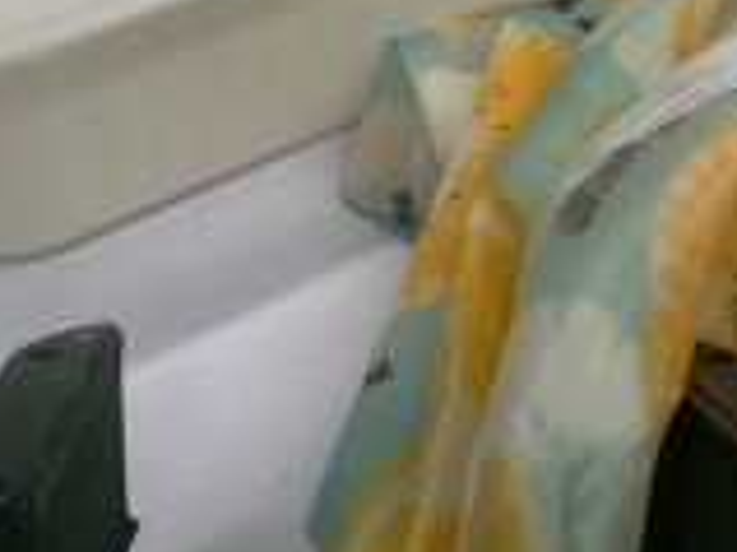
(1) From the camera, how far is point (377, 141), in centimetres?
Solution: 14.7 cm
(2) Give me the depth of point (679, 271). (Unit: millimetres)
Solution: 79 mm
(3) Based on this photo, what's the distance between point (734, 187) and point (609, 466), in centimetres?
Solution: 2.9 cm
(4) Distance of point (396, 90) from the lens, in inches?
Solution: 5.6 in
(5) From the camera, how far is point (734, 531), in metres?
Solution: 0.073 m
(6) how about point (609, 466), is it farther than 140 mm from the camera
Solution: no
